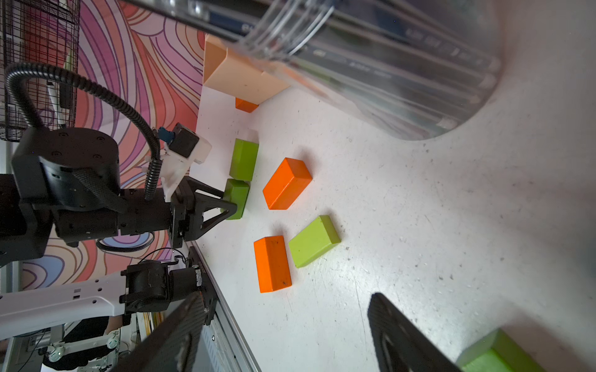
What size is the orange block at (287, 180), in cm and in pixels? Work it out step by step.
Physical size: about 6.7 cm
Endpoints: (267, 205), (303, 162)
Size in the image = sqrt((303 - 267)^2 + (205 - 162)^2) = 56 px
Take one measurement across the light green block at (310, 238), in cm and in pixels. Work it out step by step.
Physical size: about 3.2 cm
Endpoints: (304, 229), (322, 255)
Size in the image = sqrt((322 - 304)^2 + (255 - 229)^2) = 32 px
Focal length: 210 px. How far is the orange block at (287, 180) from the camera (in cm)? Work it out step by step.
Distance = focal length * physical size / size in the image = 210 * 6.7 / 56 = 25.1 cm
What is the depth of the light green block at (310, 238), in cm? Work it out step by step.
Distance = focal length * physical size / size in the image = 210 * 3.2 / 32 = 21.0 cm
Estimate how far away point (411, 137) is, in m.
0.16
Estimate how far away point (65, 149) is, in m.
0.19
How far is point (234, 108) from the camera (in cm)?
43.2
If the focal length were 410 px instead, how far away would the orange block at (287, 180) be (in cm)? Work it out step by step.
Distance = focal length * physical size / size in the image = 410 * 6.7 / 56 = 49.1 cm
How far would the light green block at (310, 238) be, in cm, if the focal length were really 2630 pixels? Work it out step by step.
Distance = focal length * physical size / size in the image = 2630 * 3.2 / 32 = 263.0 cm
